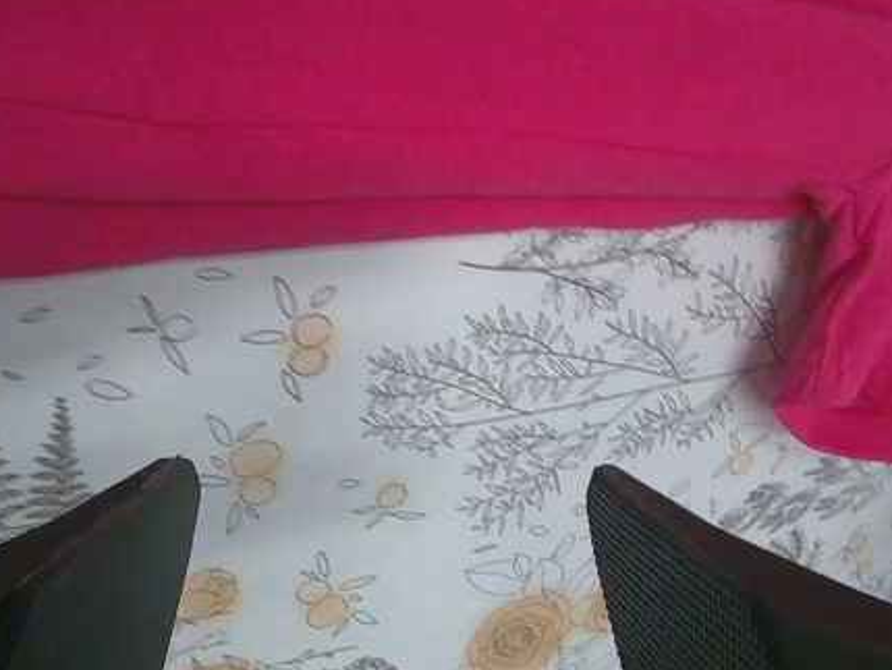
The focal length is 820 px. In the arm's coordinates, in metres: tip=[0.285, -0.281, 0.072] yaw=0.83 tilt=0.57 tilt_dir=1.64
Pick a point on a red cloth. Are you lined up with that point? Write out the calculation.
Red cloth: at (15, 75)
Spot straight below the gripper: (291, 357)
Offset right in the picture ≈ -0.049 m
Offset up in the picture ≈ 0.068 m
Picture right, in the arm's axes = (cos(yaw), sin(yaw)) = (cos(0.83), sin(0.83)) = (0.675, 0.738)
Picture up, in the arm's axes = (-sin(yaw), cos(yaw)) = (-0.738, 0.675)
Move = offset right · picture right + offset up · picture up = -0.049 · (0.675, 0.738) + 0.068 · (-0.738, 0.675) = (-0.083, 0.010) m
Goal = tip + move = (0.285, -0.281) + (-0.083, 0.010) = (0.202, -0.271) m
Distance to move = √((-0.083)² + 0.010²) = 0.084 m
Lined up (within 0.02 m)? 0.084 ≥ 0.02, so no
